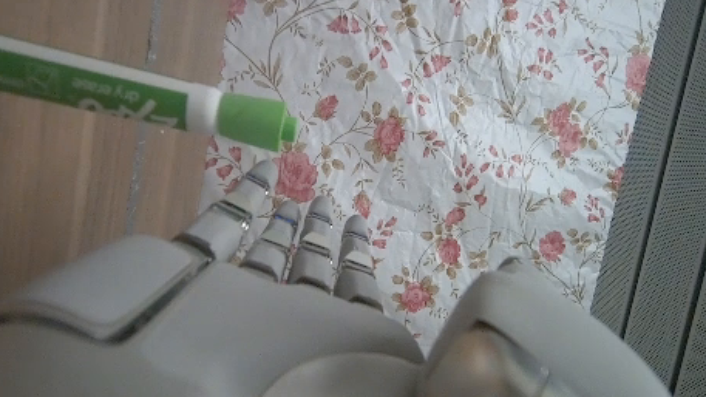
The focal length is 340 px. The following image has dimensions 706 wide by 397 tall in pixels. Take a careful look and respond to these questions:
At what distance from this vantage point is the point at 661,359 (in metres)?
1.194

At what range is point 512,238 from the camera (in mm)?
687

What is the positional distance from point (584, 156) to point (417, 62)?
39.4 centimetres

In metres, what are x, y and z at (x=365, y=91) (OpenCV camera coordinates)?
(0.020, -0.168, 0.594)

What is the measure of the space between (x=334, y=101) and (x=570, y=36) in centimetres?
47.4

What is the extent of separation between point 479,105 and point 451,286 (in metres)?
0.320

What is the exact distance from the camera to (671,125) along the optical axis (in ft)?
4.283

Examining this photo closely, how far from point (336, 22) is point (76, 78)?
0.520 meters

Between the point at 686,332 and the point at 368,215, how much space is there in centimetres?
124.7

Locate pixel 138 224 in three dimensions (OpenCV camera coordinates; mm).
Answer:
(-192, 22, 300)

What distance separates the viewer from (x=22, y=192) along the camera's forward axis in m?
0.157

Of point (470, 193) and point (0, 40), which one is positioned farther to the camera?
point (470, 193)

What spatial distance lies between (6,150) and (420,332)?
0.640 meters

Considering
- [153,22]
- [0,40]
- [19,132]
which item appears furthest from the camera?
[153,22]

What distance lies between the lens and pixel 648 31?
0.714 m

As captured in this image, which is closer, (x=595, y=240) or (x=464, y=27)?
(x=464, y=27)

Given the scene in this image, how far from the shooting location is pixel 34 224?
169mm

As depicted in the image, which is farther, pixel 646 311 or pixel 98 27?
pixel 646 311

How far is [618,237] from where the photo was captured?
1339 millimetres

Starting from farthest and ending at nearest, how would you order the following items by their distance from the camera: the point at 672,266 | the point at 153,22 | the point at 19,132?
1. the point at 672,266
2. the point at 153,22
3. the point at 19,132

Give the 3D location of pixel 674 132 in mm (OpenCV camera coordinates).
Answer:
(1160, -220, 1284)

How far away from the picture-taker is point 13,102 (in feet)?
0.474

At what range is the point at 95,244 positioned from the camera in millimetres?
232
